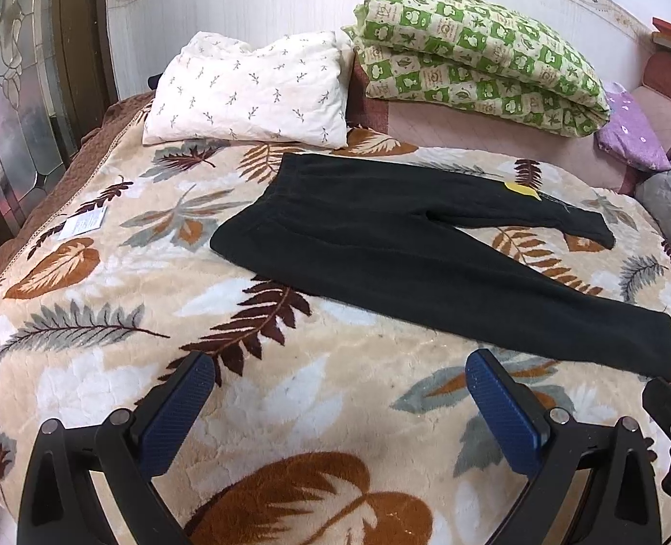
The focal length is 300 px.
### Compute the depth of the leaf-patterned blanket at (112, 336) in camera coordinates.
20.1 centimetres

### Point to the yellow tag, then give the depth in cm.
(523, 190), 40.2 centimetres

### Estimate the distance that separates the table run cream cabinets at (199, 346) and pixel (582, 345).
The camera can't see the table run cream cabinets from here.

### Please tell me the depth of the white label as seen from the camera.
32.0 centimetres

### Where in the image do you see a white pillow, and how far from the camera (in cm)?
(253, 90), 41.3 centimetres

